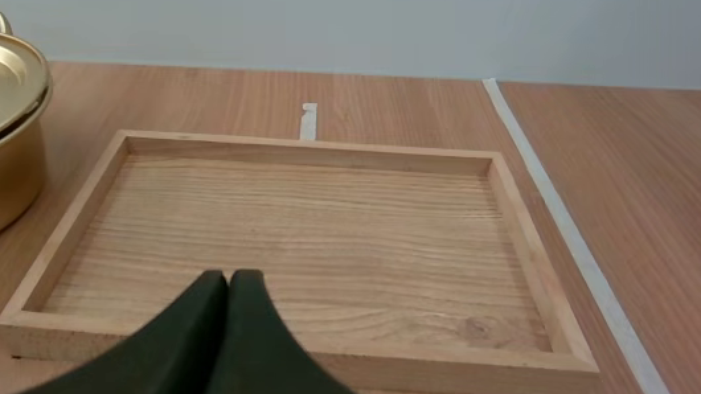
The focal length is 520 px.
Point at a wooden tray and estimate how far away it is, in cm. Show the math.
Pixel: (401, 255)
Edge pixels: (49, 241), (556, 279)
Span in the image = √((556 − 49)² + (279 − 241)²) = 508 px
True span ≈ 25.9 cm
Distance = focal length × true span / span in the image = 520 × 25.9 / 508 = 26.5 cm
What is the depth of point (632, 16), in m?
0.430
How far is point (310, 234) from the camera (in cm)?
29.7
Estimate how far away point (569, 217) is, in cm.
32.5
